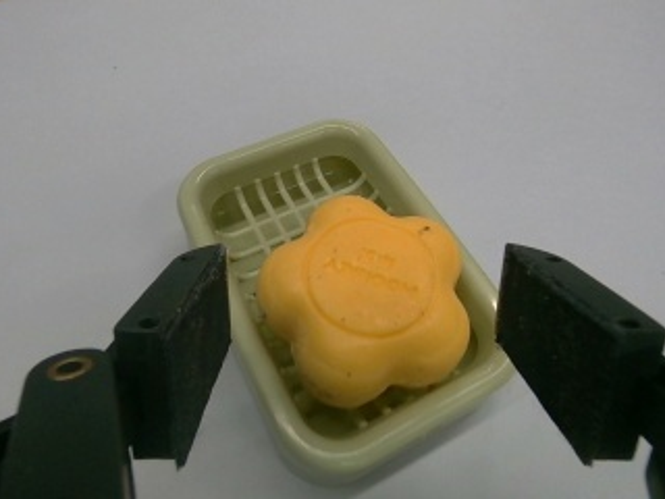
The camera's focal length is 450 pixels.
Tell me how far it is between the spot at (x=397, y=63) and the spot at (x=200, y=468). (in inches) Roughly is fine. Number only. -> 9
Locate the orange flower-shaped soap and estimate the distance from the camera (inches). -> (x=364, y=302), 5 inches
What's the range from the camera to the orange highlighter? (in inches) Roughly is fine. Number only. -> orange highlighter not visible
